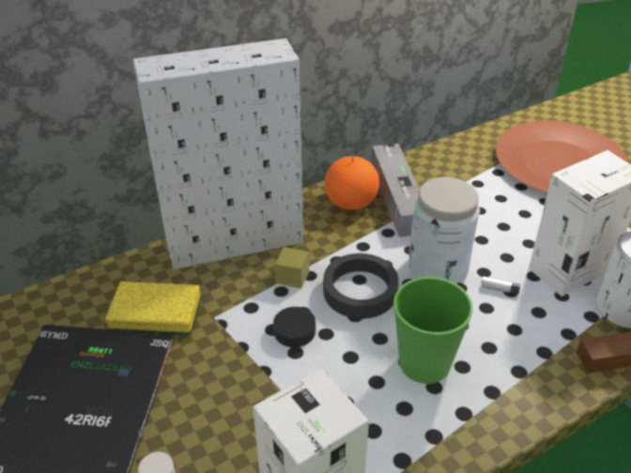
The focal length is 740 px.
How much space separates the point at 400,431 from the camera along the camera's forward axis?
81.9 cm

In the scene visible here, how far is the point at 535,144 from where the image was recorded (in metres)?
1.23

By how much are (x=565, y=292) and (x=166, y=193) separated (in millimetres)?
535

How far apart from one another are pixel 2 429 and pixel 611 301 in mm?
730

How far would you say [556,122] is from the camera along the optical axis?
1.27 m

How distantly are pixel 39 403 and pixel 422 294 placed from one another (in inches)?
17.72

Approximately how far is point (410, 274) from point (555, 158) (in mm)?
377

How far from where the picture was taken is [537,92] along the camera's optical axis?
5.369ft

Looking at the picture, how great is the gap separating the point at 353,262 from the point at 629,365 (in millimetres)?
369

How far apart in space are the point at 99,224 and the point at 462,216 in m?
0.63

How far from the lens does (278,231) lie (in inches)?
40.50

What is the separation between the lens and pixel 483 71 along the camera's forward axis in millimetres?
1503

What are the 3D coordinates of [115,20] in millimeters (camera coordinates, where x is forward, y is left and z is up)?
(1048, 279, 303)

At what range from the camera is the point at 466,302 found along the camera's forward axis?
83.4 centimetres

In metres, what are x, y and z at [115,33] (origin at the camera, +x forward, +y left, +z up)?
(1.059, 0.282, 0.287)

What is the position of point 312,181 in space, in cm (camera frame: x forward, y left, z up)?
(143.2, 0.6, 10.6)

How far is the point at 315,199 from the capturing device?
1.13 metres

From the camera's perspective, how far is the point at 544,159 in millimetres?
1203
